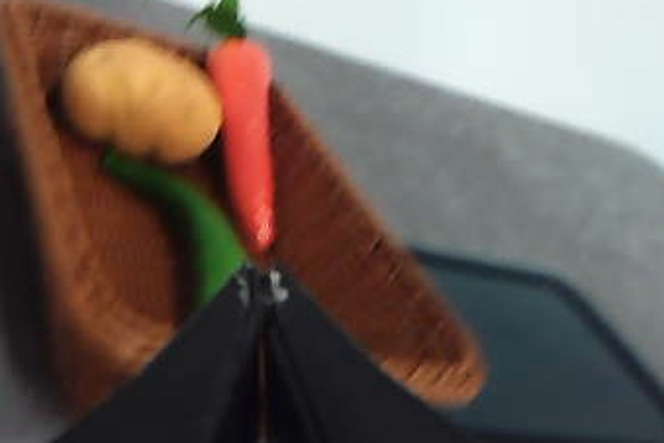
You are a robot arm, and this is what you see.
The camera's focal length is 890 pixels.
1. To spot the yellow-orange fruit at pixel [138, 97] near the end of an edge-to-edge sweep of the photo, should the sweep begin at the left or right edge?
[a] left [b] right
b
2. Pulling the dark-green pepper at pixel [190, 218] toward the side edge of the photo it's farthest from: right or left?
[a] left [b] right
b
